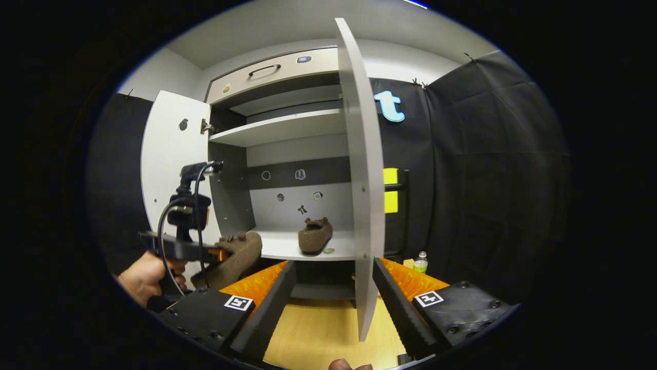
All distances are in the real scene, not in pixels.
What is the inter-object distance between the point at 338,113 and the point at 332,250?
0.465 metres

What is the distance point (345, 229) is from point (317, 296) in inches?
12.76

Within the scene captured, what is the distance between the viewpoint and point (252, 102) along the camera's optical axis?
515mm

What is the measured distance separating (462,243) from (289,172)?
3.627 feet

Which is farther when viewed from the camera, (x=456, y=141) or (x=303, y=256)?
(x=456, y=141)

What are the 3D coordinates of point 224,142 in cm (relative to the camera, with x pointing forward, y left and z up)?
(52.7, 41.0, 20.6)

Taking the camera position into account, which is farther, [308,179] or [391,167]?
[391,167]

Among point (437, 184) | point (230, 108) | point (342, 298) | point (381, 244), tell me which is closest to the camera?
point (381, 244)

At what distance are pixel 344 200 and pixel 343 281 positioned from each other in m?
0.392

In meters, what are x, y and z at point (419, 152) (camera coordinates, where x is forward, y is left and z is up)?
(1.008, -0.635, 0.292)

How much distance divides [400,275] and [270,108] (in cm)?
78.4

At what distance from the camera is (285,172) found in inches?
28.64

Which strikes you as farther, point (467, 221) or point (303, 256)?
point (467, 221)

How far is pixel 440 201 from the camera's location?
96.1cm

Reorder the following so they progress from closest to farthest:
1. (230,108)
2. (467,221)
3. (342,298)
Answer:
(342,298) → (230,108) → (467,221)

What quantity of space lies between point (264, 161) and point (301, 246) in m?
0.488

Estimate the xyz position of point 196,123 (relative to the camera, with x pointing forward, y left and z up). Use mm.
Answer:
(356, 422, 236)

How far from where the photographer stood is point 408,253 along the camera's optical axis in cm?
108.7

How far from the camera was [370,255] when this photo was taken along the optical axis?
0.168 m

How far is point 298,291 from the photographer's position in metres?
0.490

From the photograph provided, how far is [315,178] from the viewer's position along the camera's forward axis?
72.1 centimetres

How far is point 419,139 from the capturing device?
3.280ft

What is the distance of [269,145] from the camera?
2.350 ft
